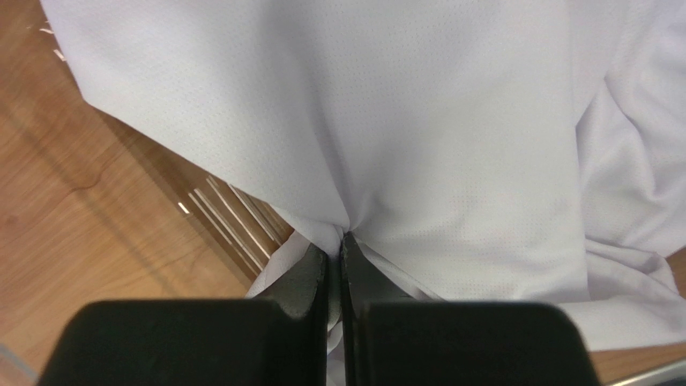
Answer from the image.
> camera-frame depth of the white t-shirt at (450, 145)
153 mm
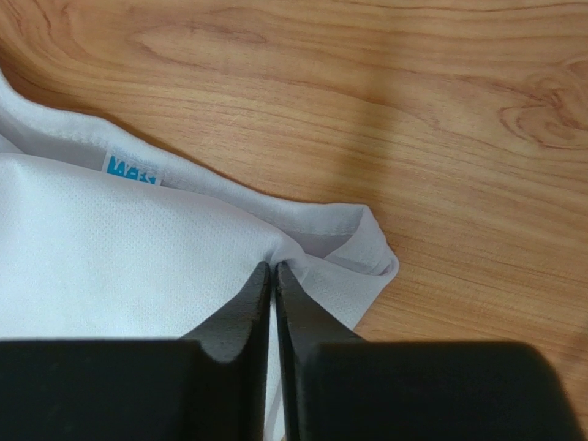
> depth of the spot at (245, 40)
130 mm
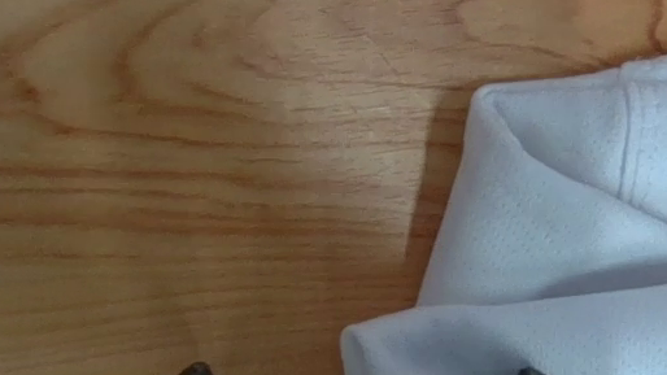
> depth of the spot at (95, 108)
136 mm
